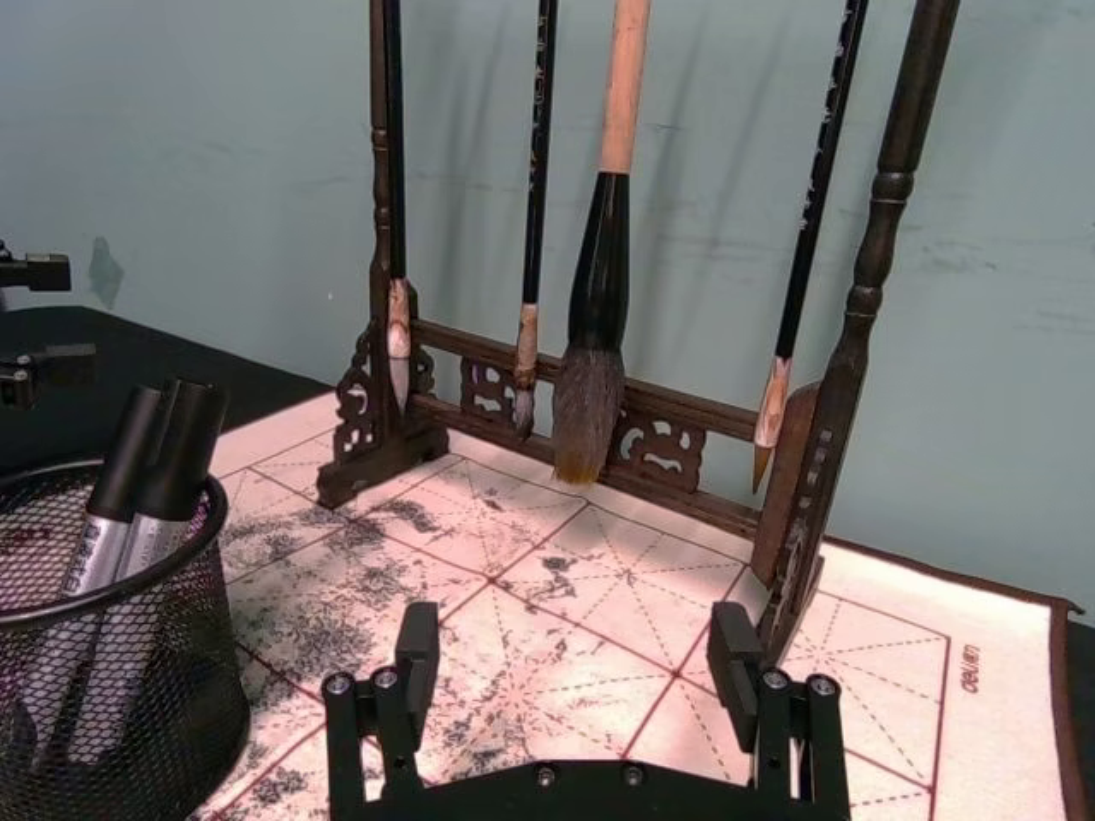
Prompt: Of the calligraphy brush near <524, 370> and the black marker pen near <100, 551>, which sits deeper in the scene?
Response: My answer is the calligraphy brush.

